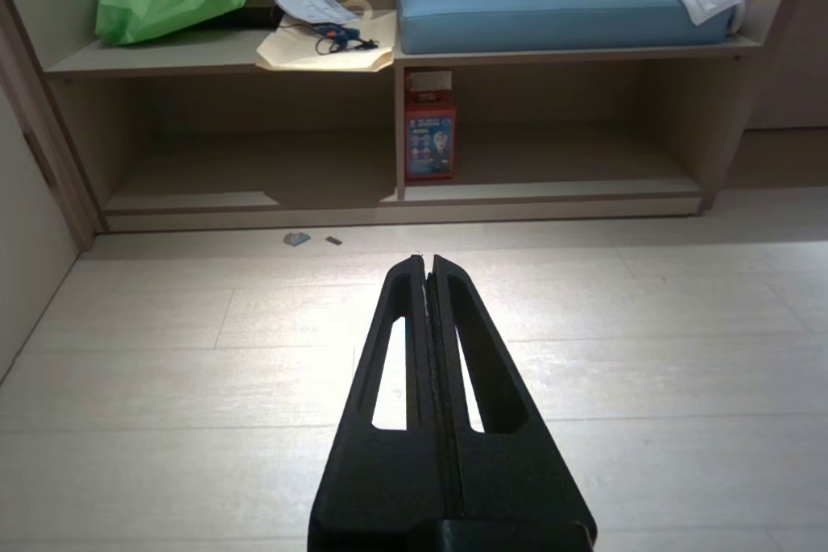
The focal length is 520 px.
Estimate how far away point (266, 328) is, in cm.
109.3
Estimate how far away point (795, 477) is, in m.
0.800
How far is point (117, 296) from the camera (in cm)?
118.6
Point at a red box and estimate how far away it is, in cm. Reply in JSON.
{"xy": [430, 111], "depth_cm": 130.7}
